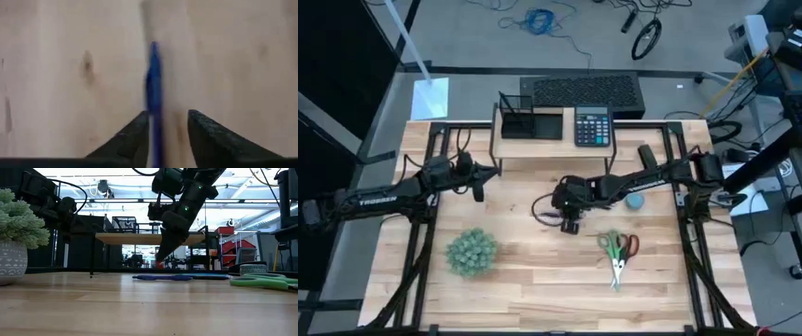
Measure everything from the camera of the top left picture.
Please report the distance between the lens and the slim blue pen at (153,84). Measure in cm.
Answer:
15.7 cm
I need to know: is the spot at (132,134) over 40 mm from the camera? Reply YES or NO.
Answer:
YES
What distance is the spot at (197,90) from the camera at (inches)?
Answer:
6.2 in
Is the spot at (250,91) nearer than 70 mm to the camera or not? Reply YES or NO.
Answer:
NO
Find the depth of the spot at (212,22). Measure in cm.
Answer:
16.9 cm
